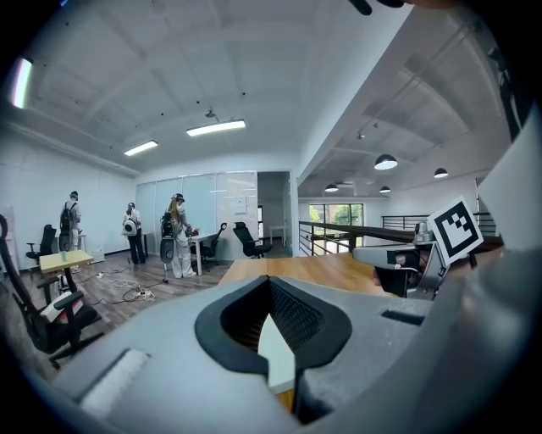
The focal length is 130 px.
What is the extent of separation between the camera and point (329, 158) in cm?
440.2

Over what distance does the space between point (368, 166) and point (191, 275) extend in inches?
289.80

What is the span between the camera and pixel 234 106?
2.359 meters

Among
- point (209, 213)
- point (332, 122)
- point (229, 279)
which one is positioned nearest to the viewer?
point (229, 279)

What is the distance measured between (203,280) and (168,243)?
0.920 metres

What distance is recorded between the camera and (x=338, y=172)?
555.0cm

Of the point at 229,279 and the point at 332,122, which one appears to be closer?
the point at 229,279

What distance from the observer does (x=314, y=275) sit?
0.689 meters

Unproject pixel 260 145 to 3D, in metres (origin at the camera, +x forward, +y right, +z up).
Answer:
(3.330, -0.220, 1.939)

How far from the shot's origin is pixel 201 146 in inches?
130.59

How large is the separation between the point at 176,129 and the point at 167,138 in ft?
1.798

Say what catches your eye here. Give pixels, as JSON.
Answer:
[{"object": "folder", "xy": [276, 361]}]

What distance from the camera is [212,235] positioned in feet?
9.069

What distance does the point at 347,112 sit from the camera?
0.968 metres

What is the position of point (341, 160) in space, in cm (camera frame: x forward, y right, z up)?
(455.4, 299.0, 218.5)

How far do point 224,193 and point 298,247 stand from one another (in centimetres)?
240.3

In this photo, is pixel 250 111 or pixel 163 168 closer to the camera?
pixel 250 111

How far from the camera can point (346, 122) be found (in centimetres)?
111.6
